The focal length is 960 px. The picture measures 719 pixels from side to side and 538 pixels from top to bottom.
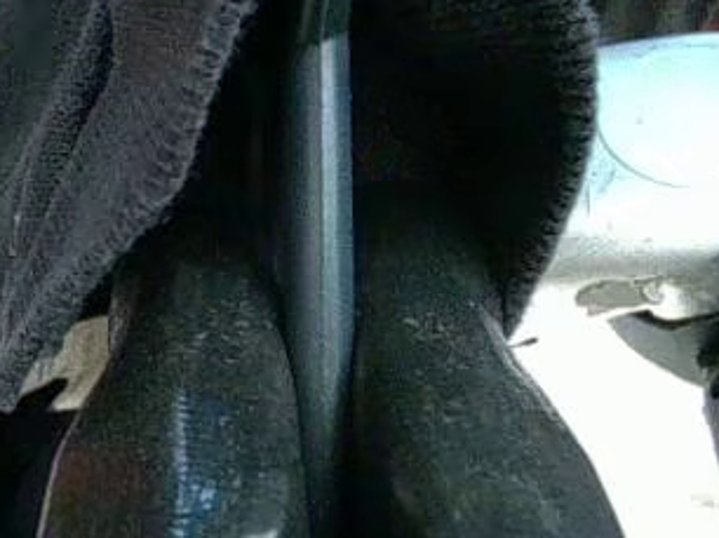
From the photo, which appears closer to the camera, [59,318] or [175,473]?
[175,473]

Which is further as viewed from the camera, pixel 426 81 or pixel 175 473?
pixel 426 81

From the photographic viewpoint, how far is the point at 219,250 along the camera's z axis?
0.232ft

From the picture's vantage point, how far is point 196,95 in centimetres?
6.4

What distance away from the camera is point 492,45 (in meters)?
0.073

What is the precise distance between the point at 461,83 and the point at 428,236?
0.042 ft

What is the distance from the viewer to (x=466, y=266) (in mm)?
76

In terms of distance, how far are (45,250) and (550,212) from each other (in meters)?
0.044

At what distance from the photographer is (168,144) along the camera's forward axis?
0.065 metres

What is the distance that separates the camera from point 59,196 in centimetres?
8.2

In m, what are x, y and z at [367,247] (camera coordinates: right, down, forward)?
(0.001, -0.002, 0.075)

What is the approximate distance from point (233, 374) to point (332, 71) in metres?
0.024

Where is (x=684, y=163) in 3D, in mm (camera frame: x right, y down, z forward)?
(87, -29, 271)

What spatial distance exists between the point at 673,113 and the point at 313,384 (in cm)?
23.6

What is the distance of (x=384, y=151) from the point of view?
85 mm

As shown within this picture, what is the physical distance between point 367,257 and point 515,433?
0.019 metres

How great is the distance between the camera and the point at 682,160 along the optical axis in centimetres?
27.2

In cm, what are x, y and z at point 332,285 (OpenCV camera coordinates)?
(-0.2, 0.1, 6.7)

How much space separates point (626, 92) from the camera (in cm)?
28.3
